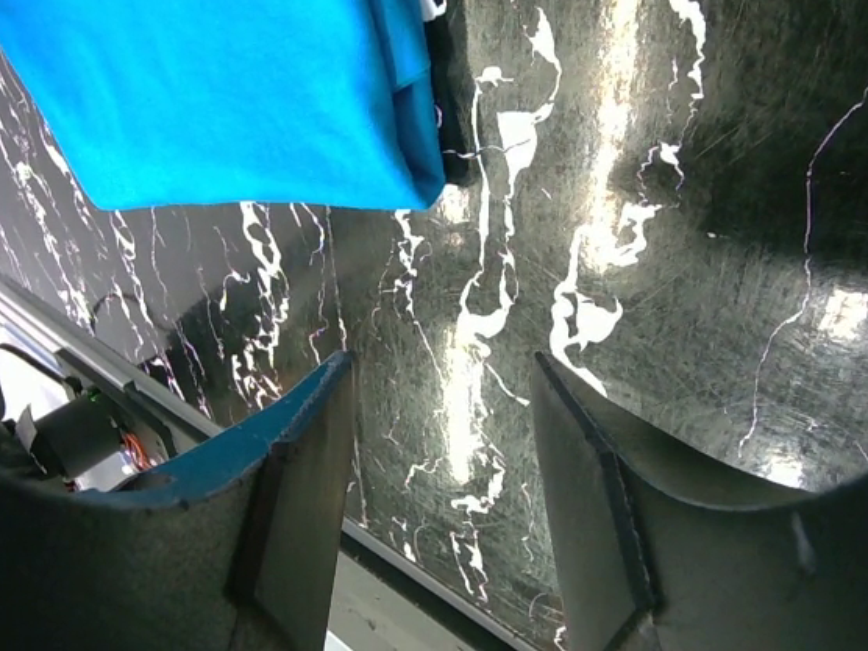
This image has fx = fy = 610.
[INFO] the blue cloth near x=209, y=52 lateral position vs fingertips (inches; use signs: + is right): -3
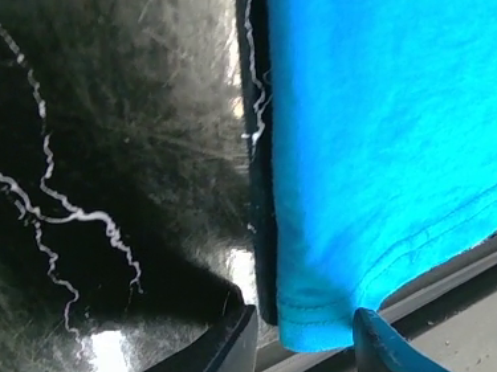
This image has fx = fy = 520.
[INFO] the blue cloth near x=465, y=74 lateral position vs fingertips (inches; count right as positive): 2
